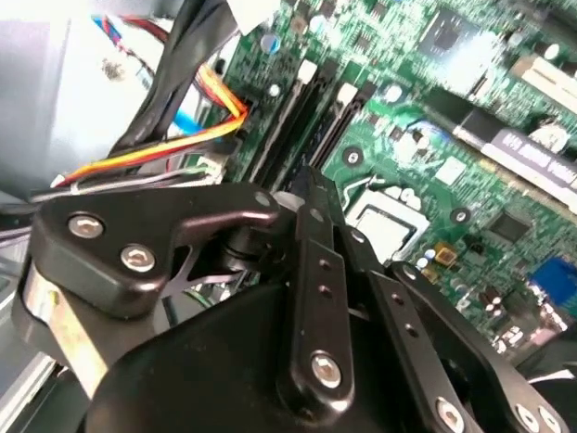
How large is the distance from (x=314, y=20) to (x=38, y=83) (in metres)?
0.162

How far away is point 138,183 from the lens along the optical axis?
163 millimetres

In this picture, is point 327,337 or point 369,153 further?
point 369,153

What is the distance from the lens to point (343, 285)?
92 mm

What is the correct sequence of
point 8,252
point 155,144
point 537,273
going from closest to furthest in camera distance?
point 155,144, point 8,252, point 537,273

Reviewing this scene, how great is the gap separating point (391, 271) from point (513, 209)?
13.5 cm

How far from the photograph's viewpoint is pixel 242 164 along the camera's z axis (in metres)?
0.206

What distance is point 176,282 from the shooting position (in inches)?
3.91

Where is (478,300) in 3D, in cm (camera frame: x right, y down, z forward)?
(12.8, 5.7, 24.7)

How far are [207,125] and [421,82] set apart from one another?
11.3 cm

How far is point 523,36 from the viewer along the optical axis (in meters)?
0.169

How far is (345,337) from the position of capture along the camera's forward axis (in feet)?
0.246

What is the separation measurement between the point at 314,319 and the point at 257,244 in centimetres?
4.4

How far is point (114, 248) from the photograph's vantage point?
0.072m

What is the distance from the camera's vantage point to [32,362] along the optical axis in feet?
0.568

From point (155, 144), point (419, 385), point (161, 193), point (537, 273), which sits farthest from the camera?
point (537, 273)

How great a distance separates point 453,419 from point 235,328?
0.043m

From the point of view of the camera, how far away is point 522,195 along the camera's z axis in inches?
8.19

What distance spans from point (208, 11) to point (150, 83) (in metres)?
0.048

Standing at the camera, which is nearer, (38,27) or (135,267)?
(135,267)

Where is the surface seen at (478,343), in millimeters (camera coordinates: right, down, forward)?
(52, 35, 100)

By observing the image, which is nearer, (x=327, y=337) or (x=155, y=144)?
(x=327, y=337)

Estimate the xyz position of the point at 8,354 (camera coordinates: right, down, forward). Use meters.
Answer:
(-0.123, 0.061, 0.159)
